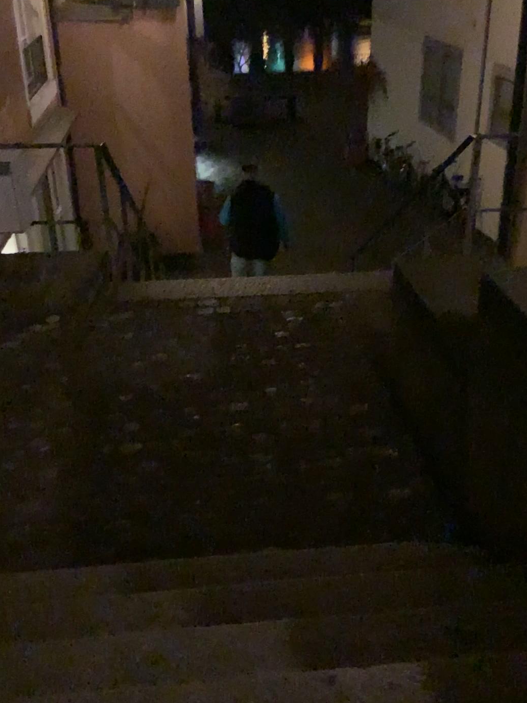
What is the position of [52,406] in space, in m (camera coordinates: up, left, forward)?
(-0.26, 0.98, 3.81)

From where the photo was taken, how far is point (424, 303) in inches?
127

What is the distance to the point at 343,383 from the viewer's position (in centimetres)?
389

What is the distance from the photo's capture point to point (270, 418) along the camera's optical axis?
3655 millimetres

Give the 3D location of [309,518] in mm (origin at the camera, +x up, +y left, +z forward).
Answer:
(-621, -171, 3023)

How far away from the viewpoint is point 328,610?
2074mm

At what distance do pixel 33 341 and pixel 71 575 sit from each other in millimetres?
2196

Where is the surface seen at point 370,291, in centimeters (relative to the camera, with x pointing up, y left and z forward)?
(36, -66, 494)

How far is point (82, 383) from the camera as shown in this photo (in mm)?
4003

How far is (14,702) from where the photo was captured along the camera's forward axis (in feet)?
5.46

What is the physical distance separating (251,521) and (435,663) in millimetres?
1418

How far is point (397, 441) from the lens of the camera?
136 inches

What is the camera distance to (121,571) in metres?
2.51

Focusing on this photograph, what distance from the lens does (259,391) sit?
12.7 ft

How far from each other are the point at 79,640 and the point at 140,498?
120cm
